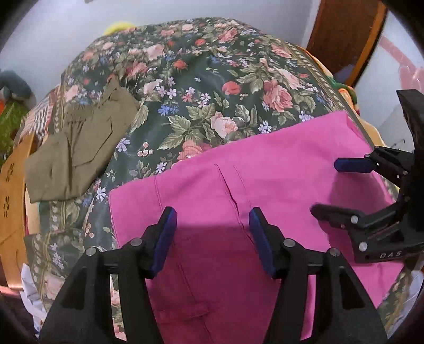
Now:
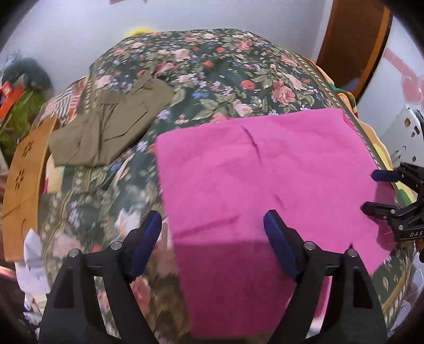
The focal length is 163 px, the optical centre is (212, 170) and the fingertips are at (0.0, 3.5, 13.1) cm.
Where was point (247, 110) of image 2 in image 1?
[230, 127]
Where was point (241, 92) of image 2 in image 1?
[223, 99]
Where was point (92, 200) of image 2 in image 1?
[70, 240]
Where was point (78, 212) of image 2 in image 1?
[59, 255]
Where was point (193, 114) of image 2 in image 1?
[160, 140]
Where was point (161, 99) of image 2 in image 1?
[126, 115]
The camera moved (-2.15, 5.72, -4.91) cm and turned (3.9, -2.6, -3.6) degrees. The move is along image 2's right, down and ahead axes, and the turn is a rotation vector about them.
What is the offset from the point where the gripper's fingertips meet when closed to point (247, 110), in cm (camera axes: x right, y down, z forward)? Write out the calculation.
Match in image 1: (230, 127)
Lens distortion: too large to triangulate
Depth by eye ≈ 23.5 cm
Right of the camera ≈ 5.3 cm
Down from the camera ≈ -9.3 cm
From the fingertips = (right, down, depth) - fingertips = (5.3, -9.3, 23.5) - (0.0, 3.5, 13.1) = (5.3, -12.8, 10.4) cm
Would closing now pinch that exact spot? no
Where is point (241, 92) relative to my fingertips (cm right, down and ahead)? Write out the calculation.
Match in image 1: (223, 99)
Lens distortion: too large to triangulate
Depth by eye ≈ 25.3 cm
Right of the camera ≈ 4.9 cm
Down from the camera ≈ -13.4 cm
From the fingertips = (right, down, depth) - fingertips = (4.9, -13.4, 25.3) - (0.0, 3.5, 13.1) = (4.9, -16.9, 12.2) cm
Would closing now pinch that exact spot? no
